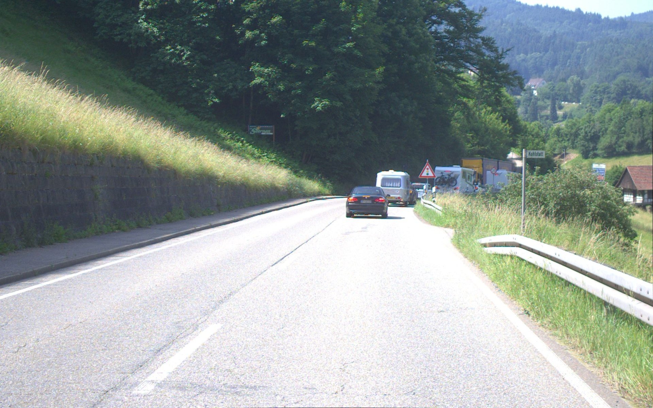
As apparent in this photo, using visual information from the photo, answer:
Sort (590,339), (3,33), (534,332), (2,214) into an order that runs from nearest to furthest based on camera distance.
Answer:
(590,339), (534,332), (2,214), (3,33)

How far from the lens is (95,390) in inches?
339

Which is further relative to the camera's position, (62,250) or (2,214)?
(62,250)

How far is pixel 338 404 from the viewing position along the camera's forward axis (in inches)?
320

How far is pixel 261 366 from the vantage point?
31.9 feet

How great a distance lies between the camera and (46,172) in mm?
24563

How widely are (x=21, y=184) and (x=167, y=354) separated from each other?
43.6 feet

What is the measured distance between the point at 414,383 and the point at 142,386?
6.85 ft

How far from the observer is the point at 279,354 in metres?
10.4

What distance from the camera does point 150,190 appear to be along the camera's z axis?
1366 inches

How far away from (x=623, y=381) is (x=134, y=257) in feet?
50.5

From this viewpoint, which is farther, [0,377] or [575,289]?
[575,289]

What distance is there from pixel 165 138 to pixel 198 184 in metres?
6.21

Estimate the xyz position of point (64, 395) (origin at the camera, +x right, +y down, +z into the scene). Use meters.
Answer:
(-1.87, 1.39, 8.36)

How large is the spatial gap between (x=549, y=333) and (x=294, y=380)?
3.91 metres

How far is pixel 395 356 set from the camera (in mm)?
10547

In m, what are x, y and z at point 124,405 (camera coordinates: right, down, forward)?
(-1.36, 1.40, 7.98)

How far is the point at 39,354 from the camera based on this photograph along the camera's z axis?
10.3 meters

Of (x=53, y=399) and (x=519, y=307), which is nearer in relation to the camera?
(x=53, y=399)

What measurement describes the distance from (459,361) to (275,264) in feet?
37.9

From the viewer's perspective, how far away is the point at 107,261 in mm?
22314

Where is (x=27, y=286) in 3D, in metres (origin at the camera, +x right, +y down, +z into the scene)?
(-4.27, 1.24, 16.79)

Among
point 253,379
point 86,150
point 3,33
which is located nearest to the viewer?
point 253,379
